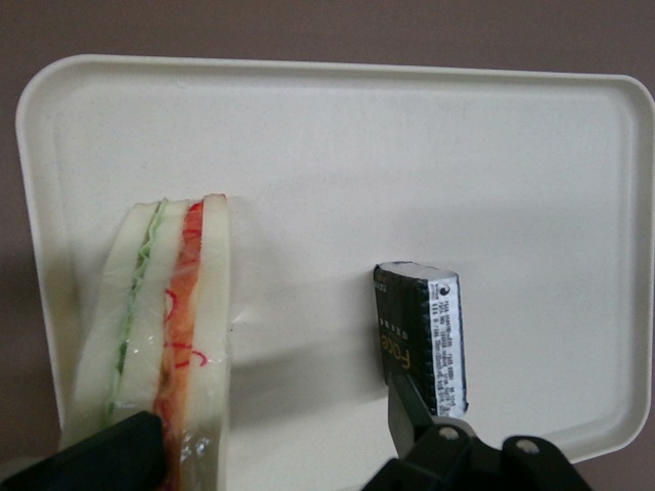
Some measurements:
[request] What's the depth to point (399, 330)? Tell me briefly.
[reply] The range from the camera to point (399, 330) is 20.3 centimetres.
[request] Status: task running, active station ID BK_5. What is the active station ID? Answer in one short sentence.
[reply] The active station ID is BK_5.
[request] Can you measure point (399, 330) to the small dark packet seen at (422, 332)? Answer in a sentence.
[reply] Going straight from point (399, 330) to the small dark packet seen at (422, 332) covers 1.6 centimetres.
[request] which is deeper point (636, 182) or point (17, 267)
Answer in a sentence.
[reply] When point (636, 182) and point (17, 267) are compared by camera distance, the farther is point (636, 182).
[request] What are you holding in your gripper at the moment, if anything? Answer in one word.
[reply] Nothing
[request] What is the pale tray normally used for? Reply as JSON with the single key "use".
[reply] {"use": "holding or carrying food and other items"}
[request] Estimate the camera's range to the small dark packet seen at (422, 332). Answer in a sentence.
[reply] Relative to the camera, the small dark packet seen at (422, 332) sits at a depth of 18.9 centimetres.
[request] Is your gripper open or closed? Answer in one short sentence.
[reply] My gripper is open.
